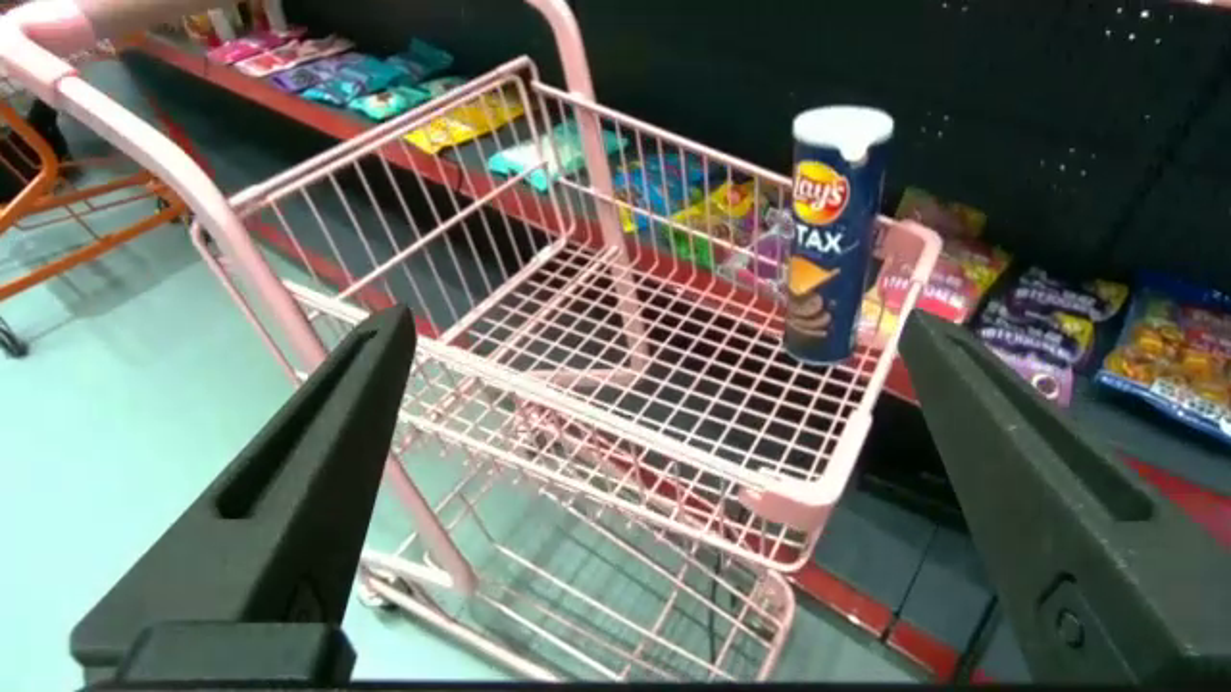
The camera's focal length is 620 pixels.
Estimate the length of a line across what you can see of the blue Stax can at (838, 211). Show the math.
Real span: about 21.0 cm
Edges: (831, 361), (844, 106)
Apparent span = sqrt((844 - 831)^2 + (361 - 106)^2) = 255 px
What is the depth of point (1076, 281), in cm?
78.6
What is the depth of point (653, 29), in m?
0.964
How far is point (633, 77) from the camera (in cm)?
103.3
